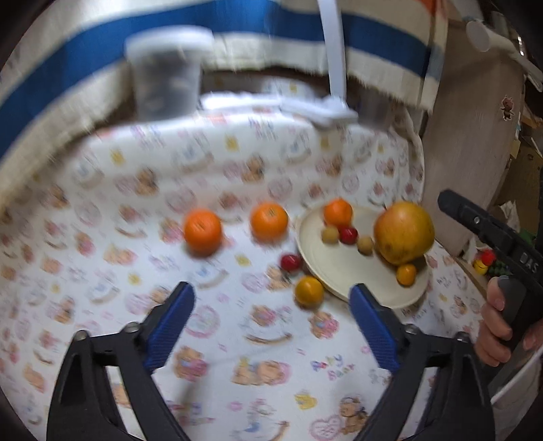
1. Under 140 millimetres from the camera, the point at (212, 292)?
No.
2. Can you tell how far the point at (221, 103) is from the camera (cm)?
22.6 centimetres.
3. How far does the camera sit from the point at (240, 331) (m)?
0.172 metres.
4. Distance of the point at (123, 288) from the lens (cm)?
18.1 centimetres.
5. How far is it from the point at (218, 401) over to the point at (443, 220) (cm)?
47.8 centimetres.
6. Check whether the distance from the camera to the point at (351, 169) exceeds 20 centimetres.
Yes.
